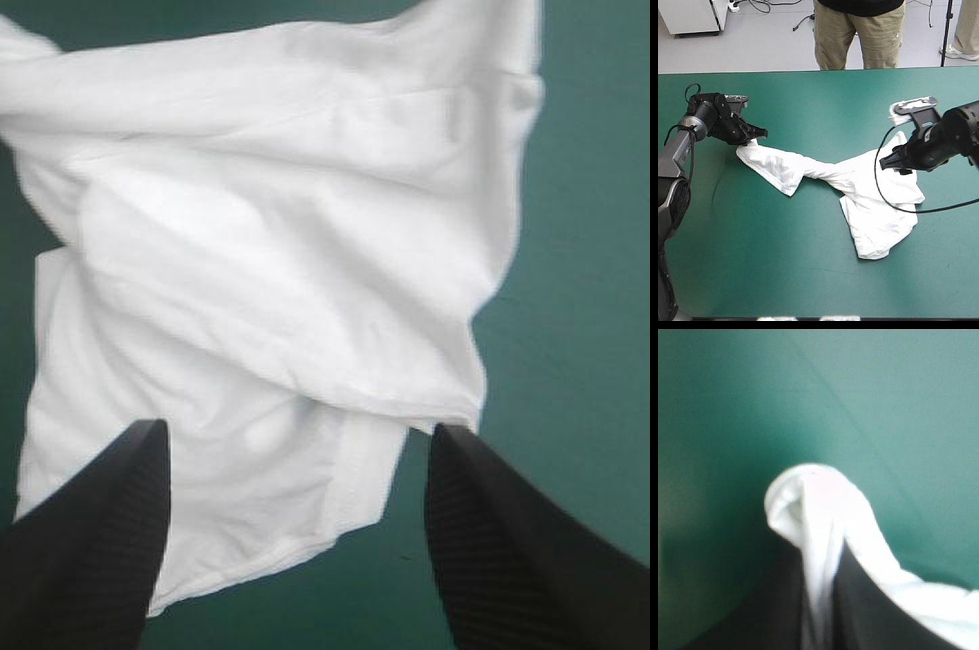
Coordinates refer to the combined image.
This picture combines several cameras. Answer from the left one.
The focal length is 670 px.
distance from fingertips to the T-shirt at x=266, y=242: 182 mm
